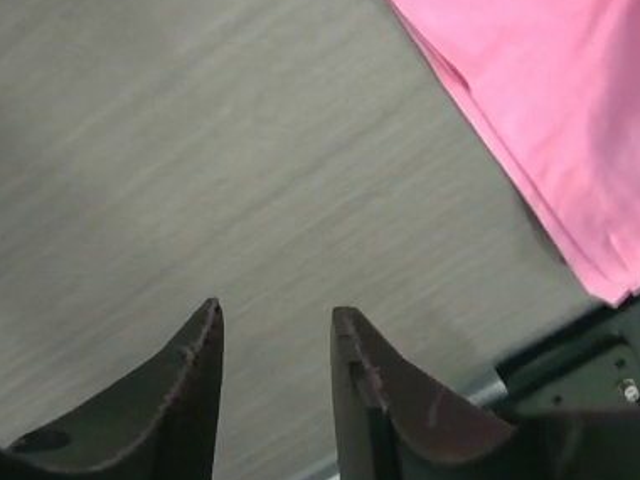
How far is the t-shirt @ column 632, row 31 from where the picture was taken?
26.6 centimeters.
How far would I have to move to get from the point at column 88, row 112 to the t-shirt @ column 632, row 31 in a straight line?
21.6 centimeters.
depth of the point at column 142, row 317
30.5 centimeters.
Does the gap between the lens and the point at column 389, row 197 exceed 20 centimeters?
Yep.
I want to know how far the point at column 620, row 83 is from the camera.
27.4 centimeters.
